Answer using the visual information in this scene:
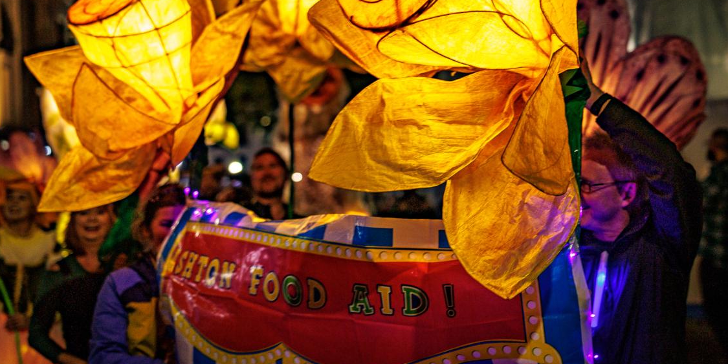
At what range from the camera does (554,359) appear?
148 centimetres

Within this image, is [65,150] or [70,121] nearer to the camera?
[70,121]

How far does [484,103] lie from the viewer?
1.52 m

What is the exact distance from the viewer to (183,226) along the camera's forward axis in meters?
2.45

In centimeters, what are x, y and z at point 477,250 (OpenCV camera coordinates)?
(25, 15, 145)

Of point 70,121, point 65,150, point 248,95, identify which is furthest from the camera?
point 248,95

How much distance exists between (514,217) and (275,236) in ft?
2.65

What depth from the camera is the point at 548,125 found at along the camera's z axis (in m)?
1.35

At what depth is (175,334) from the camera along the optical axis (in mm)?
2290

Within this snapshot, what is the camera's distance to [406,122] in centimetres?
151

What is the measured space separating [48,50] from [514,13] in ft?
5.72

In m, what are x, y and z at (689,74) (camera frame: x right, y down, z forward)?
(0.98, -0.32, 1.99)

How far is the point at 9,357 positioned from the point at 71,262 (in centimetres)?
94

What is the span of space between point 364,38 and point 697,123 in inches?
43.7

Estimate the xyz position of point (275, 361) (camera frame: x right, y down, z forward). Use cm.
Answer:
(-26, 52, 191)

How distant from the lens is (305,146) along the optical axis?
5093mm

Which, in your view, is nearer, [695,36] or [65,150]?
[65,150]

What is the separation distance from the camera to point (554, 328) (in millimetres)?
1488

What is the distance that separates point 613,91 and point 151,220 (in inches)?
74.5

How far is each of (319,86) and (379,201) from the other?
280 centimetres

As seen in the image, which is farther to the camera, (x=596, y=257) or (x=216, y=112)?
(x=216, y=112)

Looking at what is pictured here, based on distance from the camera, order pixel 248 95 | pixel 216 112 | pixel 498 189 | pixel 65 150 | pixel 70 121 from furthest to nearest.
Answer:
pixel 248 95, pixel 216 112, pixel 65 150, pixel 70 121, pixel 498 189

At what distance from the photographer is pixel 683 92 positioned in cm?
197
